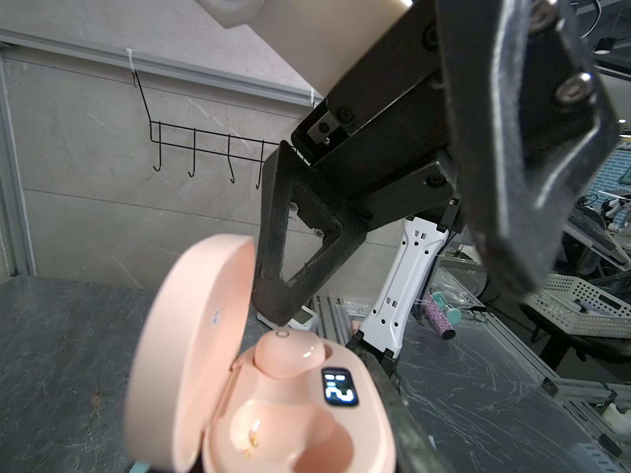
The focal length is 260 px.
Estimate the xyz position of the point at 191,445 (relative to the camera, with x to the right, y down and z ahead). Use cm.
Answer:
(-2.5, 3.9, 5.4)

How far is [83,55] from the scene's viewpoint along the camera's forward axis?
46.9cm

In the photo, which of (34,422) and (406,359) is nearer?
(34,422)

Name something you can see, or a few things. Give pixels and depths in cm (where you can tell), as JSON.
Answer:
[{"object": "peach-pink charging case", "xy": [236, 393]}, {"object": "seated earbud", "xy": [289, 354], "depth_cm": 7.7}]

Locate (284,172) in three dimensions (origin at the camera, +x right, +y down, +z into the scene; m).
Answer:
(-0.015, -0.029, 0.124)

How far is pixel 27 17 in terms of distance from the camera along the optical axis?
457 mm

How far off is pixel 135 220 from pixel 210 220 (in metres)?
0.180

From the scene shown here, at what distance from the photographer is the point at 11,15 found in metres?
0.452

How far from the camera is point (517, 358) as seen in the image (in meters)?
0.715

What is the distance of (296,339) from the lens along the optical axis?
82 millimetres

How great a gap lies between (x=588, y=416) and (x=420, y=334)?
1.086ft

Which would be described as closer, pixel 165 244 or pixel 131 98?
pixel 131 98

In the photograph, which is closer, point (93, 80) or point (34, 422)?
point (34, 422)

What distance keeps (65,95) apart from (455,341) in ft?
3.460

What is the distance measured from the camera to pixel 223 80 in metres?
0.516

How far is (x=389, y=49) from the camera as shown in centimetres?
9.0

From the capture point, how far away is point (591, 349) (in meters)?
0.930

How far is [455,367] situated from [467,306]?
0.304m
